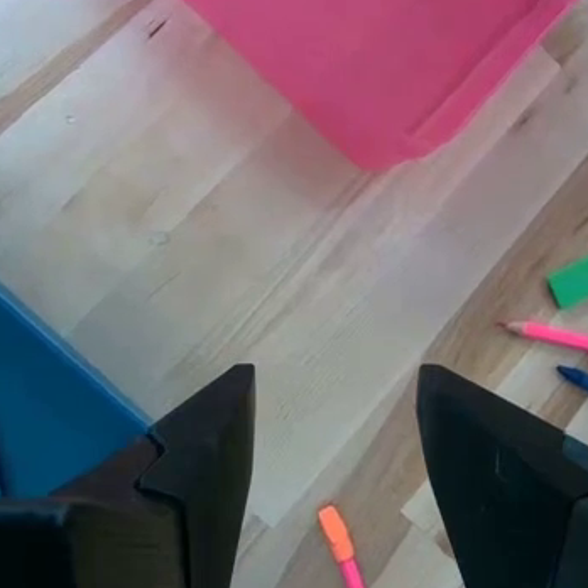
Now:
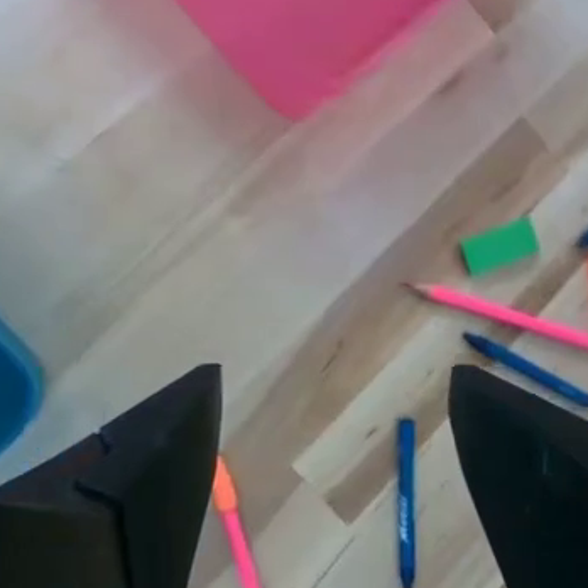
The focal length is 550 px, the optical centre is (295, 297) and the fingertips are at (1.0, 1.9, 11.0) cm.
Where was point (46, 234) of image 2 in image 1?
[154, 305]
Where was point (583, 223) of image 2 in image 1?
out of view
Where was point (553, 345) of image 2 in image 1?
out of view
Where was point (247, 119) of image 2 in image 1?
[333, 175]
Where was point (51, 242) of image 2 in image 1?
[159, 312]
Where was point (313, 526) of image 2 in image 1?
[426, 569]
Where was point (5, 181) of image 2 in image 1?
[113, 259]
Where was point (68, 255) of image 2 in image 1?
[176, 324]
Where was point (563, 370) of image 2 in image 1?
out of view
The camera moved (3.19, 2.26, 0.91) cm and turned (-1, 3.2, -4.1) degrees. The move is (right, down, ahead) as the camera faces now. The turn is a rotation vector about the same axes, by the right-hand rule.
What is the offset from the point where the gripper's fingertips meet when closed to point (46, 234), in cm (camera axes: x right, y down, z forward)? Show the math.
In image 1: (154, 305)
Lens distortion: small
With the camera's turn undone = (154, 305) rotated by (1, -3.2, 4.1) degrees = (121, 284)
Parallax in x = 121 - 46 = 75 px
Pixels from centre = 121 - 295 = -174 px
Depth = (focal length · move right - pixels from centre · move ahead) / parallax = (550 · 3.19 - (-174) · 0.91) / 75 = (1754.5 - (-158.34)) / 75 = 1912.84 / 75 = 25.5 cm
Right of the camera ≈ -11.7 cm
Down from the camera ≈ -3.0 cm
Offset = (right, down, depth) - fingertips = (-11.7, -3.0, 25.5) - (1.0, 1.9, 11.0) = (-12.7, -4.9, 14.5) cm
Between the fingers? no
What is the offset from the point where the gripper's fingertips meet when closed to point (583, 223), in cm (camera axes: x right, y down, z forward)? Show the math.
In image 1: out of view, so can't triangulate
Estimated depth ≈ 31.6 cm
Right of the camera ≈ 16.7 cm
Down from the camera ≈ -4.3 cm
Offset = (right, down, depth) - fingertips = (16.7, -4.3, 31.6) - (1.0, 1.9, 11.0) = (15.7, -6.2, 20.6) cm
Between the fingers? no
